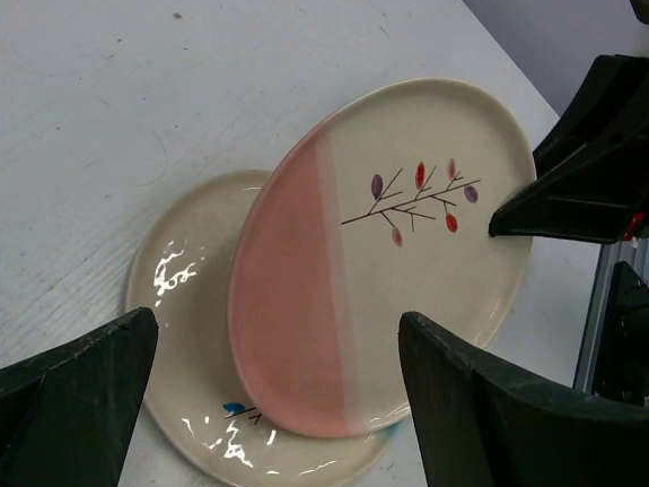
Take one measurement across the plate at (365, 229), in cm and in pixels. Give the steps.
Physical size ≈ 20.2 cm
Opposite edges: (241, 378), (519, 128)
Size in the image = √((519 - 241)² + (378 - 128)²) = 374 px
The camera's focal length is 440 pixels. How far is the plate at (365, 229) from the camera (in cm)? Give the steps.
Depth = focal length · physical size / size in the image = 440 · 20.2 / 374 = 23.8 cm
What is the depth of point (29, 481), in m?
0.081
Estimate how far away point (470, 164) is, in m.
0.244
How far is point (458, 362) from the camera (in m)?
0.097
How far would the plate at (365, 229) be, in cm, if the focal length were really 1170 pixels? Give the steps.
Depth = focal length · physical size / size in the image = 1170 · 20.2 / 374 = 63.2 cm
